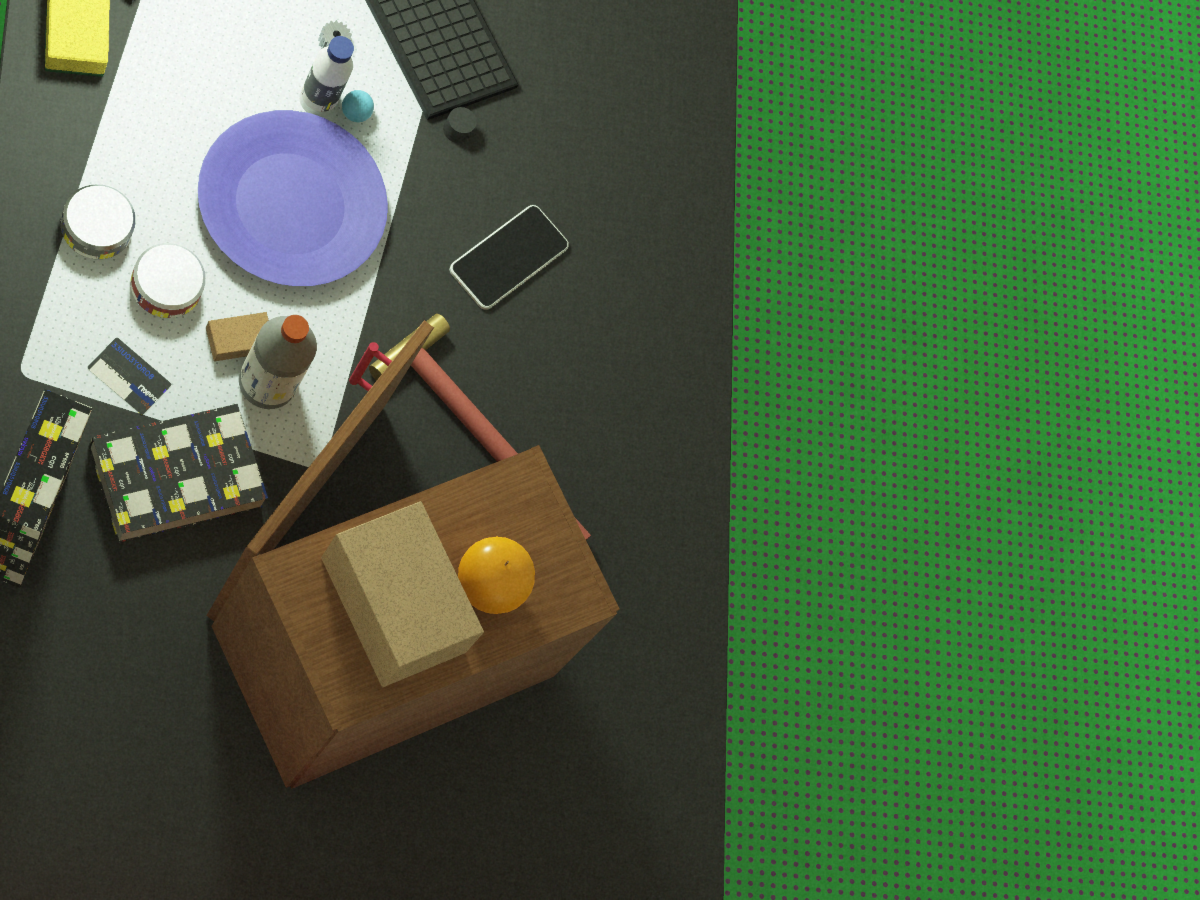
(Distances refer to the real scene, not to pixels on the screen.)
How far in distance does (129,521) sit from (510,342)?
53.8cm

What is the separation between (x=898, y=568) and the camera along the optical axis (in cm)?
446.2

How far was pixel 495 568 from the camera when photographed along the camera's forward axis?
318.9 centimetres

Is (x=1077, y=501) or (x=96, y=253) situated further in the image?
(x=1077, y=501)

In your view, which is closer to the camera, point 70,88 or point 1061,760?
point 70,88

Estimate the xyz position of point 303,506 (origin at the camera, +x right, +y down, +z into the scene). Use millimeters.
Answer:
(-339, 65, 3426)

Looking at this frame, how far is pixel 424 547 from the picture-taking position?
3.166 metres

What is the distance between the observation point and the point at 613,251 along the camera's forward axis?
12.274 feet

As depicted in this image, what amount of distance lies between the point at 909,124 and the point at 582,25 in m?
1.031

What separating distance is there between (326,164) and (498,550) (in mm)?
688

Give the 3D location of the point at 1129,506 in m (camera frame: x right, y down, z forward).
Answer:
(0.815, 0.087, 4.612)

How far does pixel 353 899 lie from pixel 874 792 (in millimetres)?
1173

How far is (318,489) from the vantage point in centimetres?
347.9

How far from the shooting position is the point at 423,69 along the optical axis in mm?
3732

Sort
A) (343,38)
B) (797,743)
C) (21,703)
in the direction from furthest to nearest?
(797,743)
(343,38)
(21,703)

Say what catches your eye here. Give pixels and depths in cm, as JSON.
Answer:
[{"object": "ball", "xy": [358, 106], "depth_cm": 366.5}, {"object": "book", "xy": [177, 472], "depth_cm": 344.2}]

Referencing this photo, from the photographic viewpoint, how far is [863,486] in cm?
449.2

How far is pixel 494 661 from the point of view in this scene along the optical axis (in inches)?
127.31
